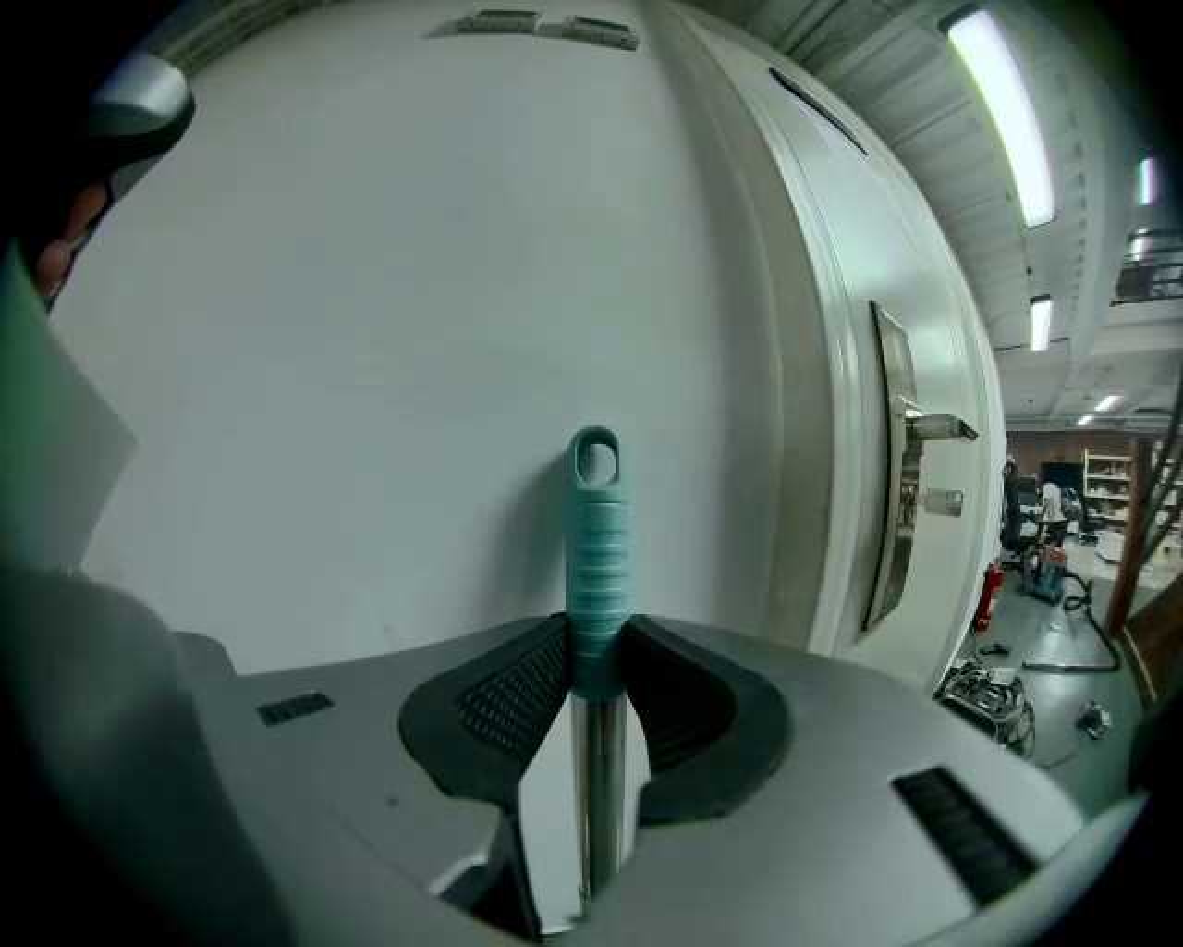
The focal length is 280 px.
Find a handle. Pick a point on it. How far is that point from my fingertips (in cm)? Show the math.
Where the fingertips would meet: at (577, 607), depth ≈ 10.7 cm
Handle: at (597, 507), depth ≈ 10.3 cm
Forward = object depth - fingertip depth = 10.3 - 10.7 = -0.4 cm
Right of the fingertips ≈ 0.8 cm
Down from the fingertips ≈ -4.1 cm
Total distance = sqrt(forward^2 + right^2 + down^2) = sqrt((-0.4)^2 + 0.8^2 + (-4.1)^2) = 4.2 cm
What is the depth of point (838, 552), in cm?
12.7
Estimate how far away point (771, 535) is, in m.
0.148
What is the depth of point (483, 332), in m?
0.104
